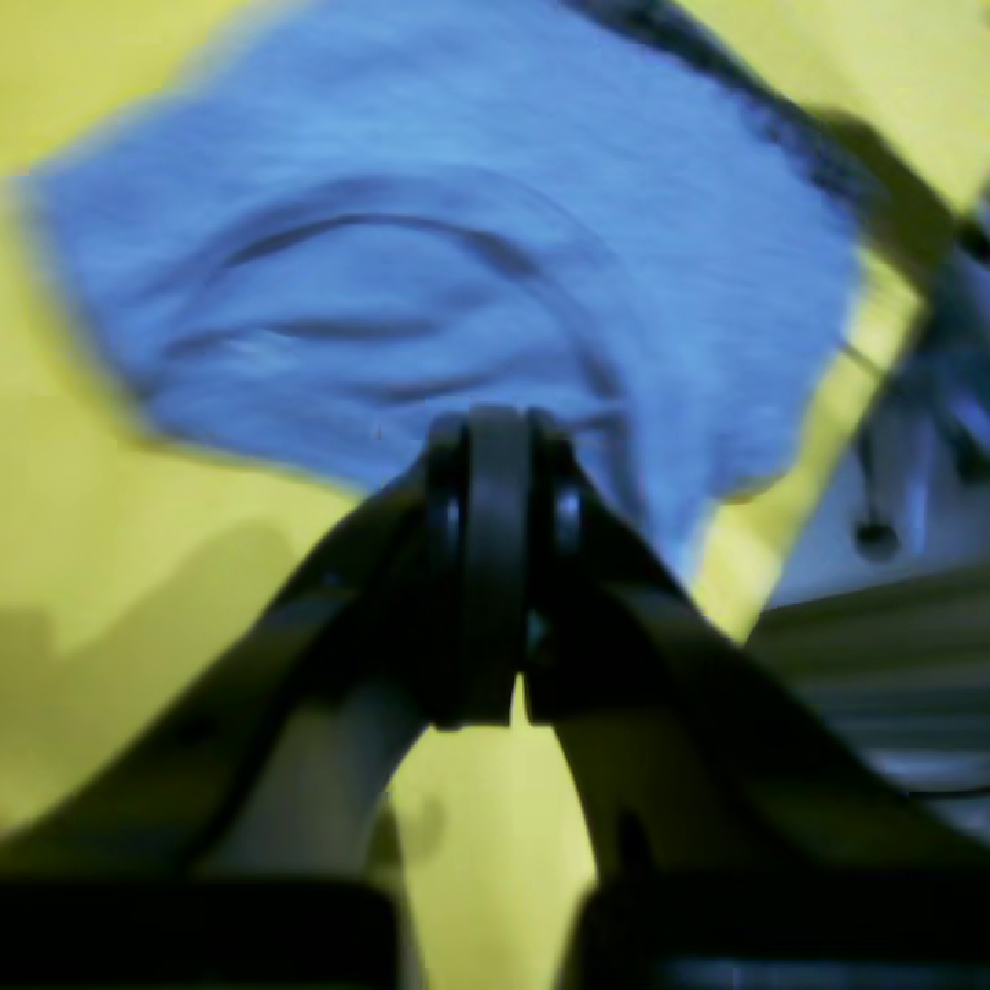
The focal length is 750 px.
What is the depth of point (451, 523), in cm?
9.8
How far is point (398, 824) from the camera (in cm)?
21.2
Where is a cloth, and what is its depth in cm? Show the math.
Pixel: (459, 211)
Edges: (82, 143), (836, 345)
Apparent size = sqrt((836 - 82)**2 + (345 - 143)**2) = 781 px
Actual size ~ 30.8 cm
Depth = focal length * actual size / apparent size = 750 * 30.8 / 781 = 29.6 cm
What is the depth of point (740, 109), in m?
0.345
